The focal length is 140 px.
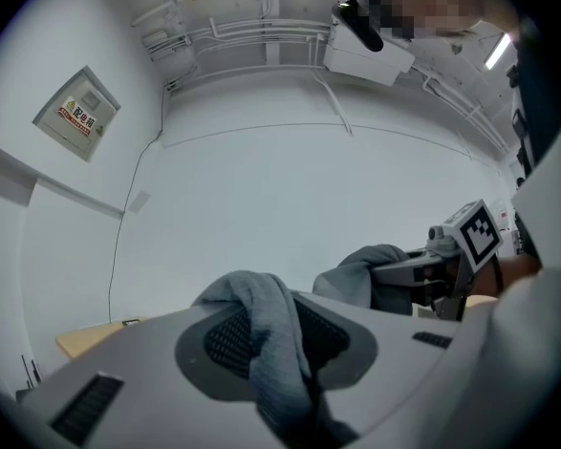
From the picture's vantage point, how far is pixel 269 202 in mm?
876

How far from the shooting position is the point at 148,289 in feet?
2.26

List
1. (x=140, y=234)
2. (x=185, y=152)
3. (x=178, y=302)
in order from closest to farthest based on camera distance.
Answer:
(x=178, y=302)
(x=140, y=234)
(x=185, y=152)

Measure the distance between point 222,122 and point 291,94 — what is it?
764 millimetres

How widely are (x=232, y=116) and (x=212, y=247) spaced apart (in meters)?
1.14

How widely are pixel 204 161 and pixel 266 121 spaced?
604 mm

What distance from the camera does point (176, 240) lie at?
2.591ft

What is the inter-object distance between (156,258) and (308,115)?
5.397ft

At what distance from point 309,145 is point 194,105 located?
1303mm

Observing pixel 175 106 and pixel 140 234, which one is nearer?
pixel 140 234

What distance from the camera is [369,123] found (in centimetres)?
110.5

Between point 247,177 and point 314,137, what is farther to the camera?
point 314,137

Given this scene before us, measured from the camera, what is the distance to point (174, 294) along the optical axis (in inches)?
27.72

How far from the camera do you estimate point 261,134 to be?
1007 millimetres

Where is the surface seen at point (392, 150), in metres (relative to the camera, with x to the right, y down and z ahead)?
(1.018, -0.661, 1.042)

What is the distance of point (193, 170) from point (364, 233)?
4.138 ft

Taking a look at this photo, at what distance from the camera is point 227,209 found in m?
0.85

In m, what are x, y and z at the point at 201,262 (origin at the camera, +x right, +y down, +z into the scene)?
(-0.471, 0.228, 0.769)

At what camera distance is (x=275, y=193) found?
35.09 inches

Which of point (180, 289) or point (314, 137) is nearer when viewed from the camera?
point (180, 289)

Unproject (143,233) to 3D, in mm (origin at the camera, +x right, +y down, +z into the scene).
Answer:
(-980, 68, 780)

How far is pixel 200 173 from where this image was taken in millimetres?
911

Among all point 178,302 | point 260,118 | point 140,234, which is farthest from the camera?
point 260,118
